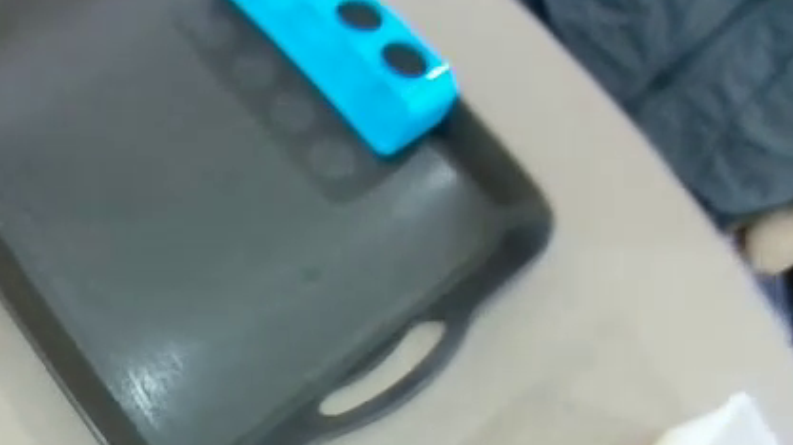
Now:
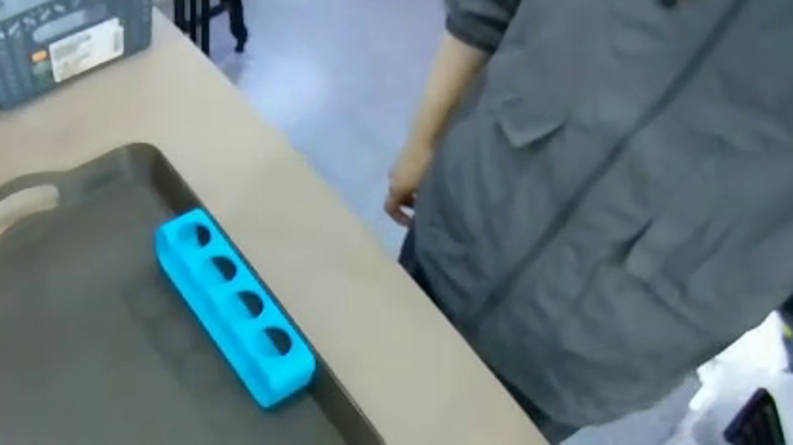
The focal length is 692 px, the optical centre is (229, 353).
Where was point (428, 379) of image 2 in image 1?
[568, 129]
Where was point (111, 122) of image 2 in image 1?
out of view
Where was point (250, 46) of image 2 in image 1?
out of view
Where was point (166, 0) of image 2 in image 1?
out of view
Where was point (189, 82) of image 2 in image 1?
out of view
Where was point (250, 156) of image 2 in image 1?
out of view
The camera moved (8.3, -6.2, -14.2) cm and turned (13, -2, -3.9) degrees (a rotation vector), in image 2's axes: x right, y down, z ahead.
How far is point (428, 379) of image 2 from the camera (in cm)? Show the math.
In image 1: (568, 129)
Lens distortion: too large to triangulate
Depth by eye ≈ 57.4 cm
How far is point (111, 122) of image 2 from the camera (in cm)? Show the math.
In image 1: out of view, so can't triangulate
Depth by eye ≈ 68.6 cm
